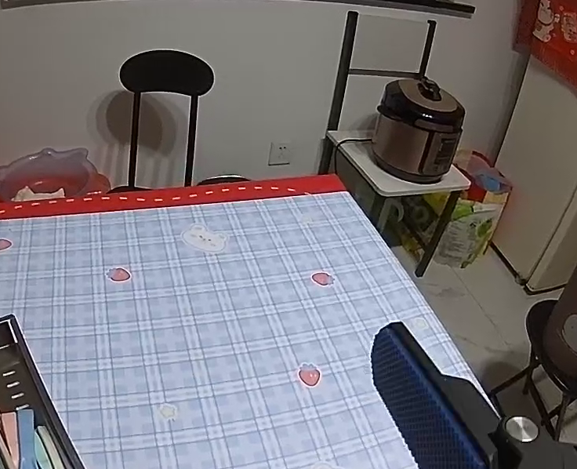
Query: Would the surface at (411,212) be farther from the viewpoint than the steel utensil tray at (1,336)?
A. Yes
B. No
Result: A
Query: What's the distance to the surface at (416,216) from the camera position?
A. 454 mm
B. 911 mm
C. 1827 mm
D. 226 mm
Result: C
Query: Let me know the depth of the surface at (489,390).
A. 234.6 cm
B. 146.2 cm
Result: B
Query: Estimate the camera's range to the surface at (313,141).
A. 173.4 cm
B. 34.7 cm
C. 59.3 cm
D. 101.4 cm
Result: A
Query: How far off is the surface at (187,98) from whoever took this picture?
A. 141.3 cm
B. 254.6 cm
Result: A
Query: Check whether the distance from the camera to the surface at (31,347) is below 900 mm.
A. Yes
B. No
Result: A
